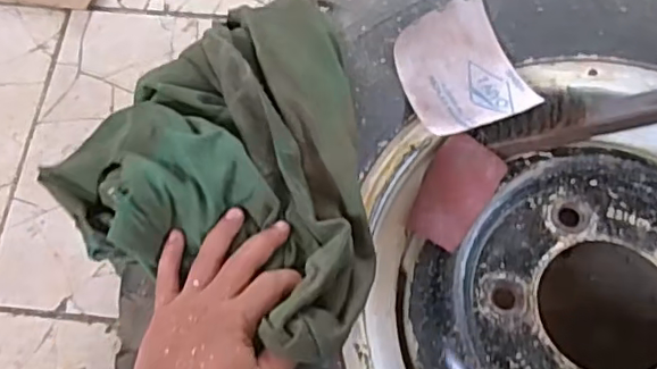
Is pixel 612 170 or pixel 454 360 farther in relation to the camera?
pixel 612 170

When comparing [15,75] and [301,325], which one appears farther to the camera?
[15,75]

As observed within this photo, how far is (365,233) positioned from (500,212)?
140 mm

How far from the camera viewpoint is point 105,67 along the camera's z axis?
0.819 meters

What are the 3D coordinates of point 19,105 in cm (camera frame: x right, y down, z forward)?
(-38.2, -9.8, 79.9)

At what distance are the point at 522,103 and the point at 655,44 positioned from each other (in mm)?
146

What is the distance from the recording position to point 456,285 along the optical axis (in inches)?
21.18

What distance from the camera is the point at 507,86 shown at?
0.582 metres

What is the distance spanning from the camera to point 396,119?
0.577 meters

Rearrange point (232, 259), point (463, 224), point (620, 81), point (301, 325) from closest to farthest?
point (301, 325), point (232, 259), point (463, 224), point (620, 81)

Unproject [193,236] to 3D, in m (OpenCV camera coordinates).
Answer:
(-0.102, 0.039, 0.492)

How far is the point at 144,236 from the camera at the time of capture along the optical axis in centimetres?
48.4

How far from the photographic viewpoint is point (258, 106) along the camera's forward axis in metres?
0.524

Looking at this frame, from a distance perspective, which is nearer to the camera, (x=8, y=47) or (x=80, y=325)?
(x=80, y=325)

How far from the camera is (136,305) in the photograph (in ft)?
1.670

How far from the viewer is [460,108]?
0.574 m

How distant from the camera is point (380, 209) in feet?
1.864

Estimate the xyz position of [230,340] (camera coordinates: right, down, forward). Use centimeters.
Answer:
(-6.6, 10.5, 44.2)

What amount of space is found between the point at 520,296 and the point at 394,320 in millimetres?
106

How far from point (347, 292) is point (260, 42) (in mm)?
236

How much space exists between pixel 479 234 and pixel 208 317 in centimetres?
23.9

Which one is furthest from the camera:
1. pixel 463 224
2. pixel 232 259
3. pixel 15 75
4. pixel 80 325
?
pixel 15 75

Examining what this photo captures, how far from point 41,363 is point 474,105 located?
19.91 inches
